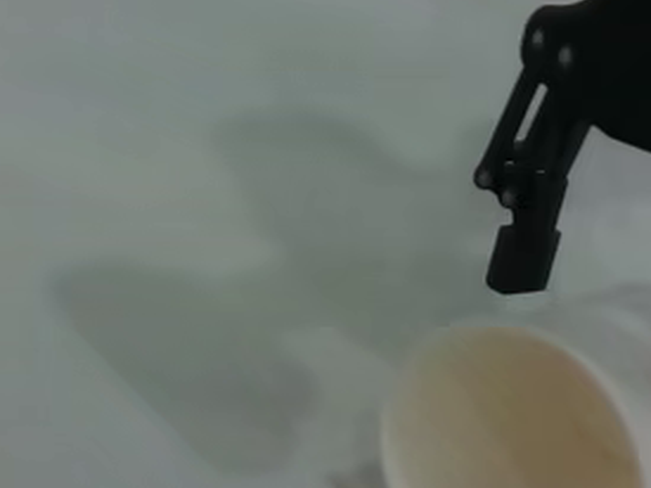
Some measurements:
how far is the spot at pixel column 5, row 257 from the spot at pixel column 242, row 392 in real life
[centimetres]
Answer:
9.6 centimetres.
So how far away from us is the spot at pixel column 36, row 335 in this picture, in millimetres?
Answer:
423 millimetres.
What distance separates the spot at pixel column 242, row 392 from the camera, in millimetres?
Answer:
414 millimetres.
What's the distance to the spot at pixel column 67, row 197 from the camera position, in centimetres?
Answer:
48.9 centimetres.
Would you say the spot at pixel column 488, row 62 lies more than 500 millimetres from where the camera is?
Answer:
Yes.
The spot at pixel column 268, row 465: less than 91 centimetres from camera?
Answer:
Yes.
